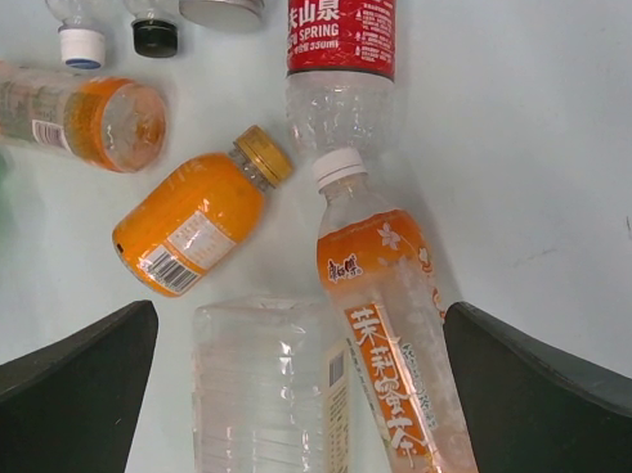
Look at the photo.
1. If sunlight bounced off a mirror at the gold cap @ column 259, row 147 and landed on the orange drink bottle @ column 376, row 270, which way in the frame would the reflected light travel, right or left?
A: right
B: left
A
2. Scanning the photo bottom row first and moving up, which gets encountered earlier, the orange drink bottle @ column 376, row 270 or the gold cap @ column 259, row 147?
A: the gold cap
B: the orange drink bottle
B
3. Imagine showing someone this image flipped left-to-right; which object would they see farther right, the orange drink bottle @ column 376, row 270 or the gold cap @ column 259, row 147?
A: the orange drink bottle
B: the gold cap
B
